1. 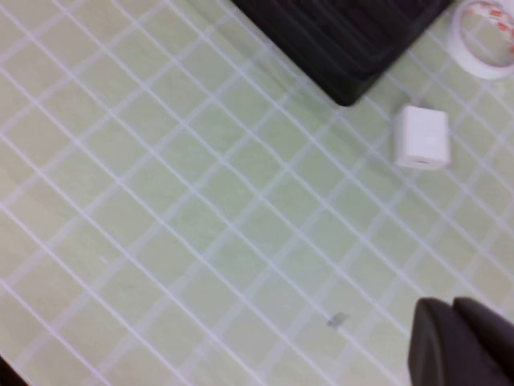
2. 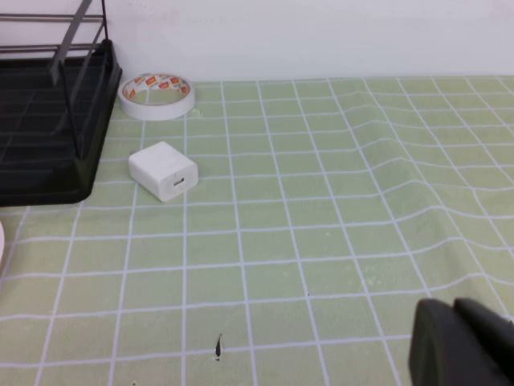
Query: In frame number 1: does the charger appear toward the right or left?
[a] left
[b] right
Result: b
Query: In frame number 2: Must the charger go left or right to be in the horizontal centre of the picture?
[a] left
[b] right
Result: b
